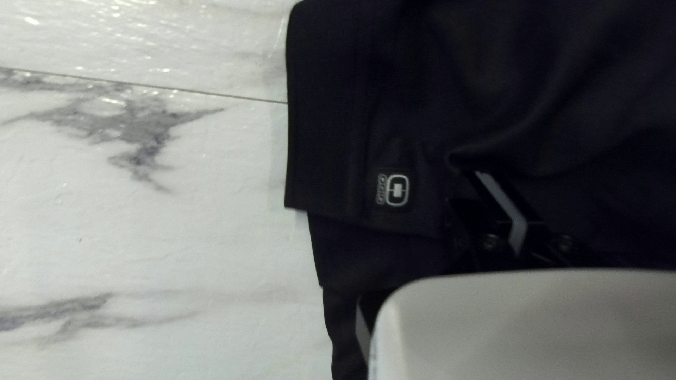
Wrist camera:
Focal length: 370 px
Is distance camera to the small badge at column 398, row 190 smaller than 0.3m? Format: JSON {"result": true}
From this vantage point, how far off is the spot at column 323, row 82 in meters? No need to be exact. Format: JSON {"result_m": 0.18}
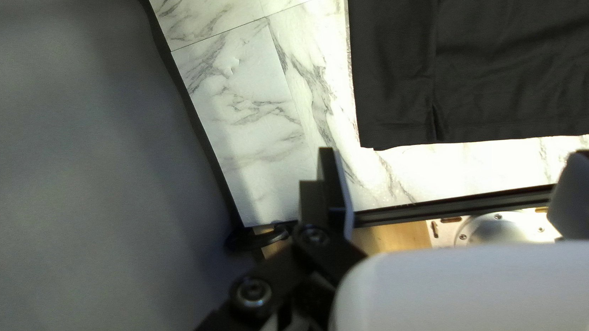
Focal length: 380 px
Is distance camera to the grey curtain at column 72, row 143 smaller than 0.2m? Format: JSON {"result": false}
From this vantage point, how far off is the shirt at column 511, row 58 in meters? No need to be exact. Format: JSON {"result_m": 0.45}
